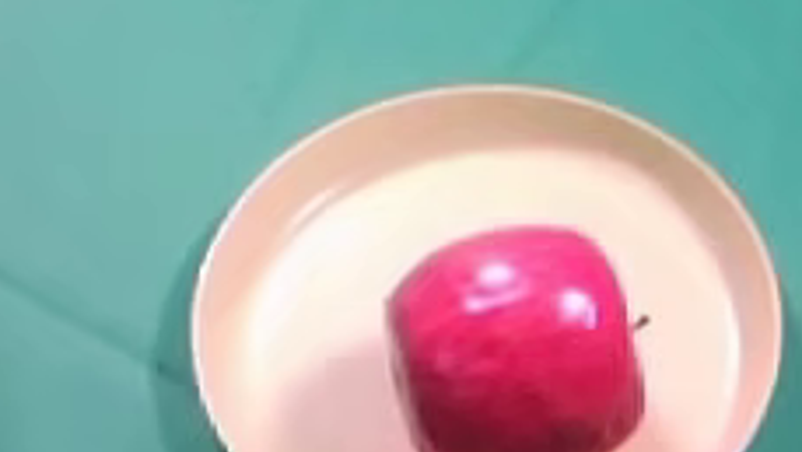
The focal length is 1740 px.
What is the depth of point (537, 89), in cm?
59.6
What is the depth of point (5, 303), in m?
0.578
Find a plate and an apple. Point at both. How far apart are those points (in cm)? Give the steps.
Plate: at (425, 169), depth ≈ 59.7 cm
Apple: at (513, 327), depth ≈ 47.5 cm
Difference across the image ≈ 5.7 cm
Depth difference = 59.7 - 47.5 = 12.2 cm
Distance = sqrt(difference across the image^2 + depth difference^2) = sqrt(5.7^2 + 12.2^2) = 13.5 cm
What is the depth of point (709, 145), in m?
0.602
